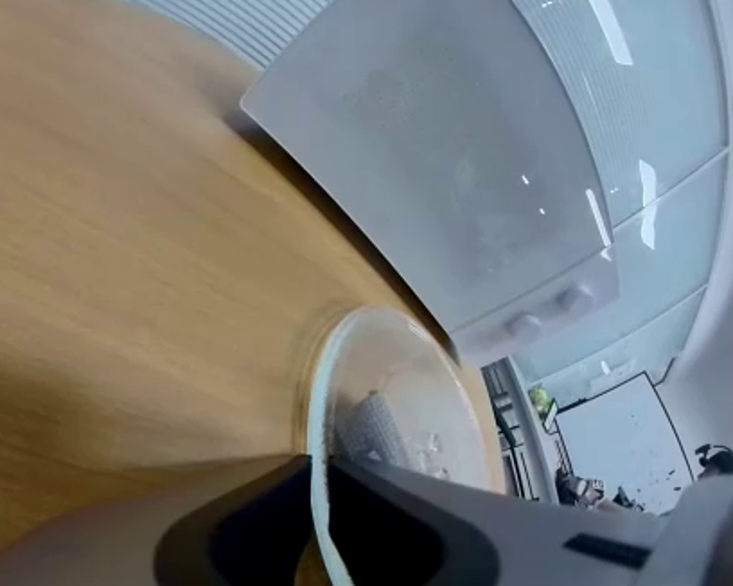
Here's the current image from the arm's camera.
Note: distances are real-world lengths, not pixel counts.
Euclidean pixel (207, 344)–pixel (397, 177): 0.22 m
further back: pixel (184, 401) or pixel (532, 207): pixel (532, 207)
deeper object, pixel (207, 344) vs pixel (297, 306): pixel (297, 306)
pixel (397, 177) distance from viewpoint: 0.25 m
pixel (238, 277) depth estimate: 0.13 m
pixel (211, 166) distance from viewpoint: 0.17 m
